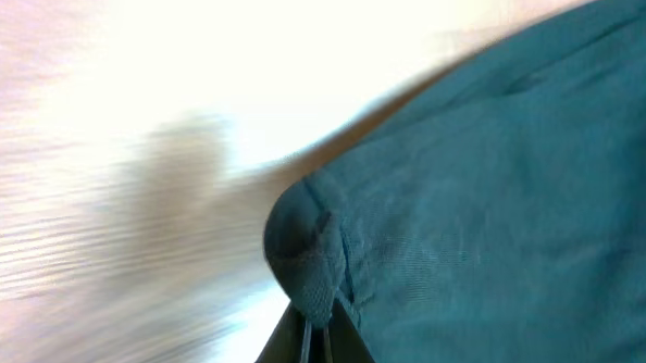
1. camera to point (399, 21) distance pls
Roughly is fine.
10 in
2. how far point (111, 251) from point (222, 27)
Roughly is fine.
6 in
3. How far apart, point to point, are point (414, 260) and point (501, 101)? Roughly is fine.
5 in
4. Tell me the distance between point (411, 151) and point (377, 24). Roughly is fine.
4 in
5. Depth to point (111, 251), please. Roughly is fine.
9 in
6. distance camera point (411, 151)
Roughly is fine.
10 in
